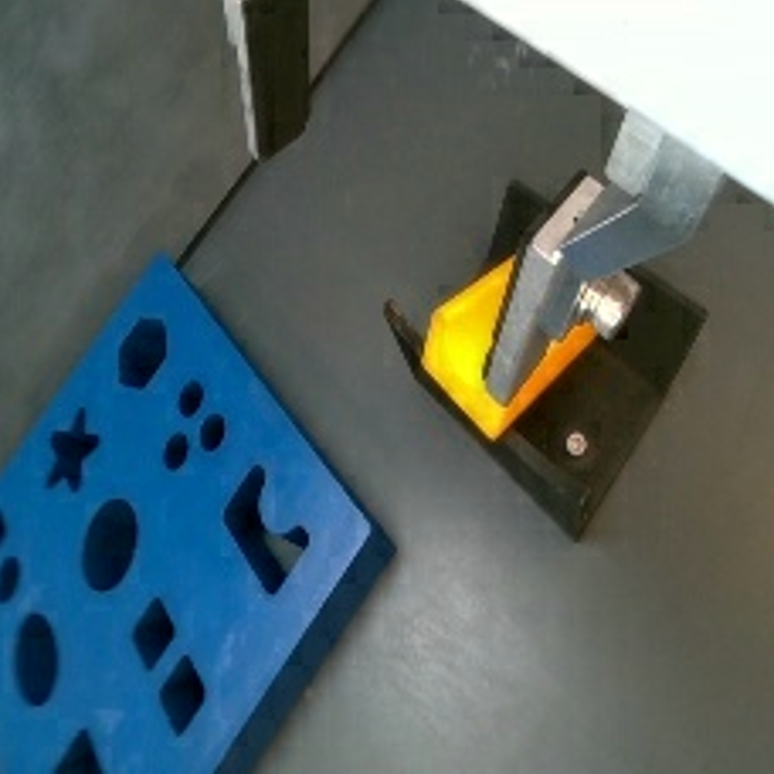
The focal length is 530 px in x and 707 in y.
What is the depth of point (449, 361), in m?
0.257
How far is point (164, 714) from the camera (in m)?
0.281
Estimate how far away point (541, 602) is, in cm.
28.1
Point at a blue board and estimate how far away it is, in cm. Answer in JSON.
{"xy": [161, 568], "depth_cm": 30.9}
